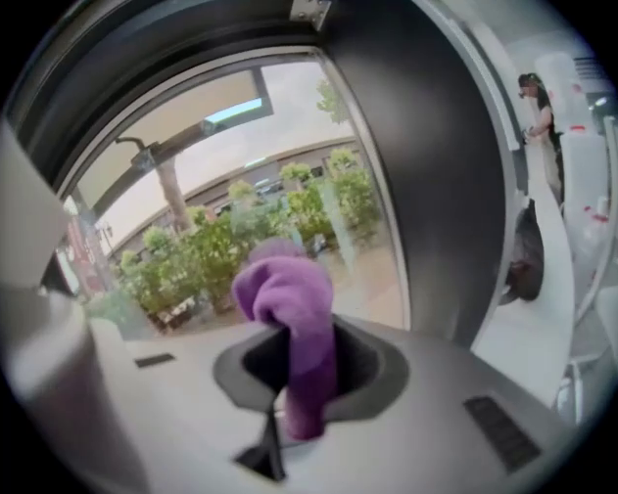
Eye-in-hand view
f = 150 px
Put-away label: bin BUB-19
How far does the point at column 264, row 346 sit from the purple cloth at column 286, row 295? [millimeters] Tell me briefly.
Around 34 mm.
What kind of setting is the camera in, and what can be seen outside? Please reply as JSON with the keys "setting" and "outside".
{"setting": "indoors, by a window", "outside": "green shrubs and a building"}
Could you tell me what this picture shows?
A fisheye view past a dark gripper and a soft purple item toward a window with green shrubs outside, with a person standing off to the right.
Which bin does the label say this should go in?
Bin BUB-19
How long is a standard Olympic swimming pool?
50 metres
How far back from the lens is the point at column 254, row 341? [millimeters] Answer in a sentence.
I'd estimate 63 mm.
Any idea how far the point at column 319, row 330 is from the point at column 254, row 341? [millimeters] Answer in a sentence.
They're about 42 mm apart.
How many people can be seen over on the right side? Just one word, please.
One
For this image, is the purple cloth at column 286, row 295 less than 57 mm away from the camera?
nope
